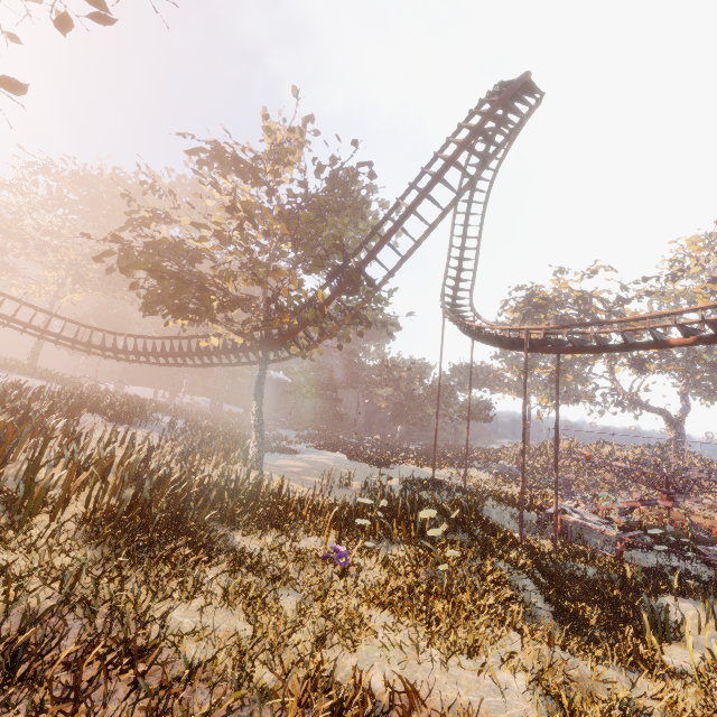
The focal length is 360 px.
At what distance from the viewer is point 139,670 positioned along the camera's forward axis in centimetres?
354

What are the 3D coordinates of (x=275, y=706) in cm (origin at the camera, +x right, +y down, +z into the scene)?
(-91, 380, 391)

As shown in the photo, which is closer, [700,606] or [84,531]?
[84,531]

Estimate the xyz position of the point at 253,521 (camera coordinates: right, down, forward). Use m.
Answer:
(-3.13, 4.88, 10.73)

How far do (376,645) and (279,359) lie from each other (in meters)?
16.7

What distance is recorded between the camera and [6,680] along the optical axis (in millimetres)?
3076

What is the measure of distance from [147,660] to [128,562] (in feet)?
7.68

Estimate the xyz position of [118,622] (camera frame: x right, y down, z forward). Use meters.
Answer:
(-3.03, 3.33, 4.52)

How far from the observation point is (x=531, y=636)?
6770 millimetres

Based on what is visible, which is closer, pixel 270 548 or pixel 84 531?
pixel 84 531

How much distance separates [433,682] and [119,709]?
13.0ft

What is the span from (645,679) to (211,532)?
1057cm

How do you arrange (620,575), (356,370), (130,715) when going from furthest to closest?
(356,370), (620,575), (130,715)

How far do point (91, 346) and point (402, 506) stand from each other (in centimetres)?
2567

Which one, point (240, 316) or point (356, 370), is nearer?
point (240, 316)

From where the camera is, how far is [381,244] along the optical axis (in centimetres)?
1658

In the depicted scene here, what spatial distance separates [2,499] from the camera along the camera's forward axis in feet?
22.3

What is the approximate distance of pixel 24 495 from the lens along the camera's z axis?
7133 millimetres

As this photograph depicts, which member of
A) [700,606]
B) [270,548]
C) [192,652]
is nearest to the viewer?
[192,652]

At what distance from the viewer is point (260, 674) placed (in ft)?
13.4

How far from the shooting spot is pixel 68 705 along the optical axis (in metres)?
2.91

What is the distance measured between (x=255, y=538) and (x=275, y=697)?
6.14m

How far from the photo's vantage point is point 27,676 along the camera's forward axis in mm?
3160
